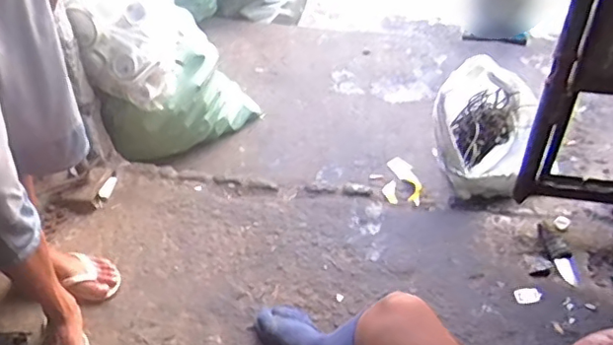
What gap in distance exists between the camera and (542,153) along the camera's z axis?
51.56 inches

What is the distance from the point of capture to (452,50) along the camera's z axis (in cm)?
258.4

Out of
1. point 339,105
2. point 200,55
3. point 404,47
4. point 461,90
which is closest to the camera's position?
point 461,90

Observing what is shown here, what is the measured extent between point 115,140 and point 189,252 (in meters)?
0.559

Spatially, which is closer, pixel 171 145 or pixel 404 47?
pixel 171 145

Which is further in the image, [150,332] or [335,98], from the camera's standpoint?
[335,98]

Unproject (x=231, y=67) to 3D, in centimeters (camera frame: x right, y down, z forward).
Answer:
(-33.3, -46.6, 245.7)

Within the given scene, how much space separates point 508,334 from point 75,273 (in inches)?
37.42

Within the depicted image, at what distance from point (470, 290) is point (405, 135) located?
88.6 centimetres

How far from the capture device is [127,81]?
152.9 centimetres

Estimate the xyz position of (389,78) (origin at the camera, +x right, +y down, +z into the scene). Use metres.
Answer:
(0.344, -0.393, 2.342)

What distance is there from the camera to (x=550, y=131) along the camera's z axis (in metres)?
1.267

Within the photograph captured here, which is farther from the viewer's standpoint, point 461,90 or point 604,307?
point 461,90

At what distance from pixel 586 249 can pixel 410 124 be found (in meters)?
0.890

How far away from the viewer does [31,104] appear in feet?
3.190

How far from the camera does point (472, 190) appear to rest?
1.526 meters

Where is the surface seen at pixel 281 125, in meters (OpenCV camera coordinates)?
(-0.094, -0.177, 2.102)

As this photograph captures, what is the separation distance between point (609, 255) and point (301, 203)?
753 millimetres

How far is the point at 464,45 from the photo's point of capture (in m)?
2.654

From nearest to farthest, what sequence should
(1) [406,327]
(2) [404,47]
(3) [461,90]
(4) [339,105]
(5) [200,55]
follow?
(1) [406,327] < (3) [461,90] < (5) [200,55] < (4) [339,105] < (2) [404,47]

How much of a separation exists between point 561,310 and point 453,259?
247mm

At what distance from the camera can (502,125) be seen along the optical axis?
5.105 ft

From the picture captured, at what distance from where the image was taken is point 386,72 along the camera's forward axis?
7.795 feet
